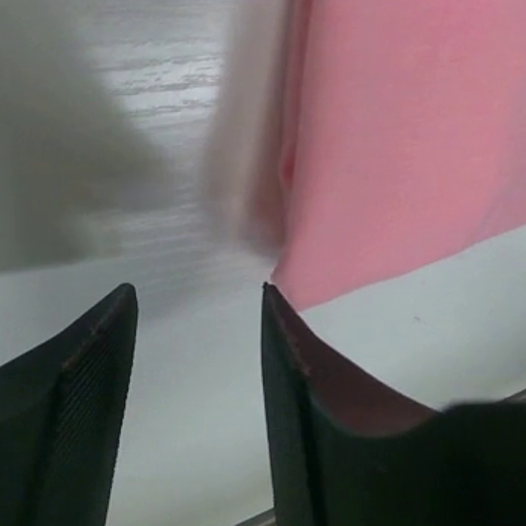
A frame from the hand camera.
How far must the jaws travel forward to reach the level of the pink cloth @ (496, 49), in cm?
6.5cm
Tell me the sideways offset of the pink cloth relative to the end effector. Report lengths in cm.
8.4cm right
